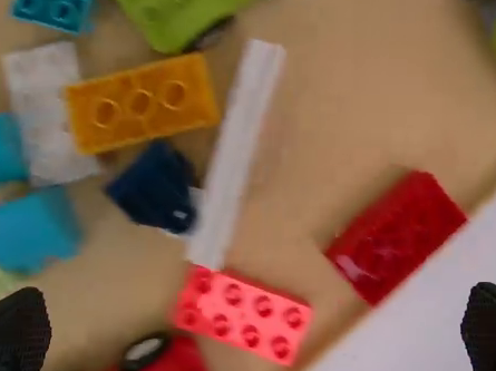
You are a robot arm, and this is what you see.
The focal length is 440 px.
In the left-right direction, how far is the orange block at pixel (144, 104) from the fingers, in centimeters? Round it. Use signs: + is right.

-5

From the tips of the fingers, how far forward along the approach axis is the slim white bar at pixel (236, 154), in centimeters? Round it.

9

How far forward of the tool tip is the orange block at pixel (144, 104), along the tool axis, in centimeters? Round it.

12

